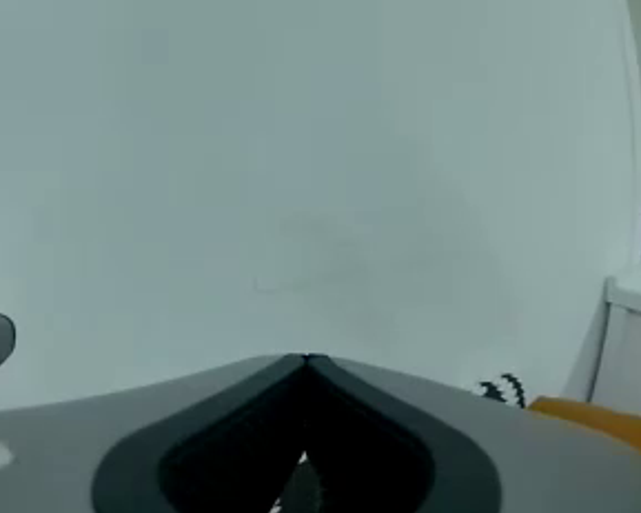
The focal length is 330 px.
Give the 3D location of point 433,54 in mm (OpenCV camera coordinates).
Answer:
(219, -374, 544)

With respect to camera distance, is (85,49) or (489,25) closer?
(85,49)

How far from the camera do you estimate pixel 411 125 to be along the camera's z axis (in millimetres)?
561

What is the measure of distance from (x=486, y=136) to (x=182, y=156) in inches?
22.58

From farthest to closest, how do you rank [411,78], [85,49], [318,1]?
[411,78]
[318,1]
[85,49]

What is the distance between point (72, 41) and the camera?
15.08 inches

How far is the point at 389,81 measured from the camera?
53.3cm

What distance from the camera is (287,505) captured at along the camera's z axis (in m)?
0.551

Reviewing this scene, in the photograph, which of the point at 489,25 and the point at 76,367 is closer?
the point at 76,367

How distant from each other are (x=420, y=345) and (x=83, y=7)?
85.8cm

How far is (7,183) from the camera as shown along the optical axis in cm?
40.4

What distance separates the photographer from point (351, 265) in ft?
1.920

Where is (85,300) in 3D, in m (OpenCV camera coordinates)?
(-0.375, 0.083, 0.478)

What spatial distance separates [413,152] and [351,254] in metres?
0.216

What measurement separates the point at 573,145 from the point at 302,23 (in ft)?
2.300

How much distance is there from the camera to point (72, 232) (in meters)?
0.451

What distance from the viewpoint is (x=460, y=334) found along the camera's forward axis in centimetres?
68.3

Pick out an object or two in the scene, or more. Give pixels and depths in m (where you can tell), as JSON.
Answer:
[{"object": "white wall", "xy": [225, 41], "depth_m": 0.449}, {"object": "orange cushion", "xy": [626, 431]}]
